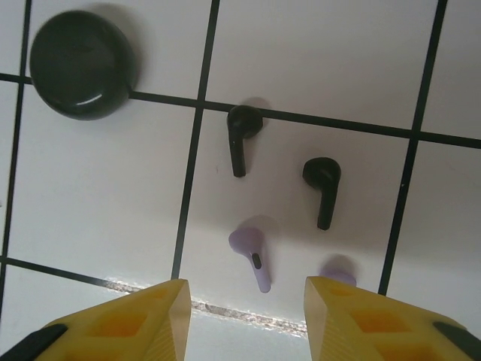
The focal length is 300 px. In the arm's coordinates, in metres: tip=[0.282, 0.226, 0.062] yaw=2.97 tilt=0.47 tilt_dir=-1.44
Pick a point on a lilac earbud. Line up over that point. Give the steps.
Lilac earbud: at (246, 241)
Spot straight below the gripper: (259, 259)
Gap right in the picture ≈ -0.007 m
Gap up in the picture ≈ 0.007 m
Picture right, in the arm's axes = (cos(yaw), sin(yaw)) = (cos(2.97), sin(2.97)) = (-0.985, 0.171)
Picture up, in the arm's axes = (-sin(yaw), cos(yaw)) = (-0.171, -0.985)
Move = gap right * picture right + gap up * picture up = -0.007 * (-0.985, 0.171) + 0.007 * (-0.171, -0.985) = (0.006, -0.008) m
Target = tip + move = (0.282, 0.226) + (0.006, -0.008) = (0.288, 0.218) m
Distance to move = sqrt(0.006^2 + (-0.008)^2) = 0.010 m
Lined up to begin with (within 0.02 m)? 0.010 < 0.02, so yes
